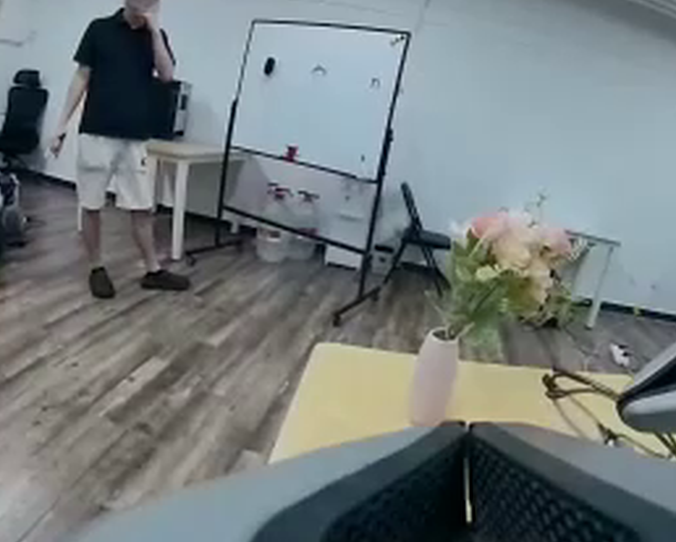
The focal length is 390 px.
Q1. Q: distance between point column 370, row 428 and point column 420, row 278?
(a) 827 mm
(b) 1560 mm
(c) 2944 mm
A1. c

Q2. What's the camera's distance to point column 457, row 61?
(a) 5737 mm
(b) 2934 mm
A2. b

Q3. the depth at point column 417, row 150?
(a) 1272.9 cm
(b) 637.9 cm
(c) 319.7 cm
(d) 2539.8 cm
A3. c

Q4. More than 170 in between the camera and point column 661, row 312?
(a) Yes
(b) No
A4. b

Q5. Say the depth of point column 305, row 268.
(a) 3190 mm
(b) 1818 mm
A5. a

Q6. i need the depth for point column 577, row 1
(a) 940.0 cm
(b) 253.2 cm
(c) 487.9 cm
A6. b

